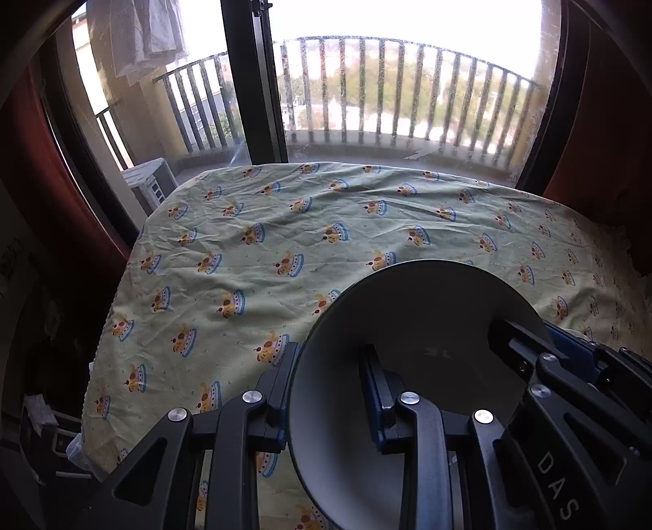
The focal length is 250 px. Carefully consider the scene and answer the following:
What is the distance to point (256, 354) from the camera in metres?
0.243

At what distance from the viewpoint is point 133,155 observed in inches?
62.59

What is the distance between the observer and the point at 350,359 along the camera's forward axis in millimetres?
103

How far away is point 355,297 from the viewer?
0.101 meters

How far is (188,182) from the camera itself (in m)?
0.447

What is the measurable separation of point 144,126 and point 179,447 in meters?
2.622

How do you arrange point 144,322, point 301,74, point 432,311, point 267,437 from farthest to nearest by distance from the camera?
point 301,74
point 144,322
point 432,311
point 267,437

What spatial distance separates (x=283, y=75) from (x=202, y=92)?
1.818 m

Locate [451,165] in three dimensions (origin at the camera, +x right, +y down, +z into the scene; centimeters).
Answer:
(35.6, -34.7, 60.6)

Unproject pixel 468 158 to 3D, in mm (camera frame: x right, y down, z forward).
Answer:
(402, -364, 573)

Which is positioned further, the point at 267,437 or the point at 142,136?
the point at 142,136

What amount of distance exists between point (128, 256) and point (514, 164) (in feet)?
4.955

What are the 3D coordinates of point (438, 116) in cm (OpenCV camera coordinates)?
(28.6, -43.6, 49.7)

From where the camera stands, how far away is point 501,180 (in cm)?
59.2

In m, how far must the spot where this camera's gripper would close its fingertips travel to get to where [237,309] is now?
0.181

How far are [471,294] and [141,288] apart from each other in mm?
398

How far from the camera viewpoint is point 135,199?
933 mm

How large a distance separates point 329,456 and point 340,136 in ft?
2.272

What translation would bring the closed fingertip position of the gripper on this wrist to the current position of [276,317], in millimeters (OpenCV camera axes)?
(-57, 1, 140)

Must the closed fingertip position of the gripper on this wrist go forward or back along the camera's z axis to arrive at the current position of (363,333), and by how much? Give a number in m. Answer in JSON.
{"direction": "back", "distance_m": 0.025}

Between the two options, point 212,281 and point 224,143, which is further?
point 224,143

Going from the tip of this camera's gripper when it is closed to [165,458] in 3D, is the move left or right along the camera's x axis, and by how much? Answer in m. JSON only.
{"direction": "left", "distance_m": 0.043}

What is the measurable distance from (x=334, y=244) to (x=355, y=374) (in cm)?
24.0

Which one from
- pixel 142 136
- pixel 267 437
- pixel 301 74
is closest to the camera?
pixel 267 437

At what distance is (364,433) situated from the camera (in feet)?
0.335

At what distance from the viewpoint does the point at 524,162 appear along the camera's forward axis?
50.7 cm

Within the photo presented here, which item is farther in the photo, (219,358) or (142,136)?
(142,136)
